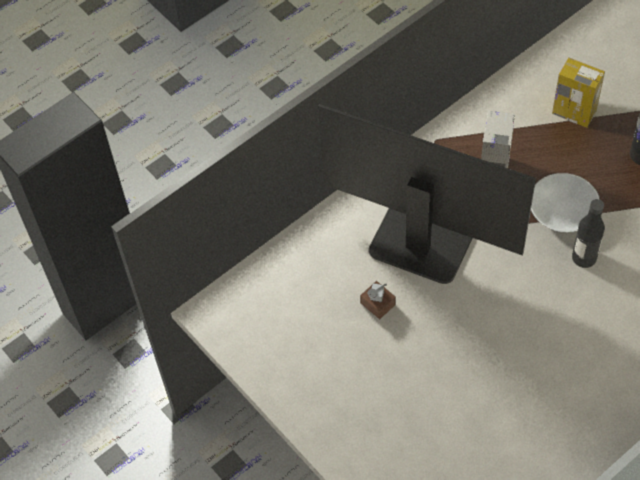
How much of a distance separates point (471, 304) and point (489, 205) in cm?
29.2

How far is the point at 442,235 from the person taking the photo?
129.00 inches

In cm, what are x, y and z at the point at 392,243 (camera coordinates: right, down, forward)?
(17.5, 0.8, 327.1)

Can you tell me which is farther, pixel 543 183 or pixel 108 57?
pixel 108 57

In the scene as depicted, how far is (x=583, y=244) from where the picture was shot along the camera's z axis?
314.2 cm

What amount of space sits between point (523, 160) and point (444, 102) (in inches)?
19.03

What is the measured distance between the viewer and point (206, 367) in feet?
12.796

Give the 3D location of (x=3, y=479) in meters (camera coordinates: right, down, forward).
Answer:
(-0.910, 0.689, 3.903)

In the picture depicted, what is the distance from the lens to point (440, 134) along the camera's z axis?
3445 millimetres

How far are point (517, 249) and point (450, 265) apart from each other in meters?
0.195

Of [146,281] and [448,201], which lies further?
[146,281]

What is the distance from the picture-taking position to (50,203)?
353.1cm

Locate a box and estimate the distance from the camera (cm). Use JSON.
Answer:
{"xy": [578, 92], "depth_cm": 334.2}

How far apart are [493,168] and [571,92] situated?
0.578 metres

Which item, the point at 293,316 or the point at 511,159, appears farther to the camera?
the point at 511,159

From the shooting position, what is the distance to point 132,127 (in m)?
4.540

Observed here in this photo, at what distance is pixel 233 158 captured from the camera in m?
3.239

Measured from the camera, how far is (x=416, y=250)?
10.666ft

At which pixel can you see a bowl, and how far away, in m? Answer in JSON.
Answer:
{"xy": [562, 201], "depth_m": 3.320}
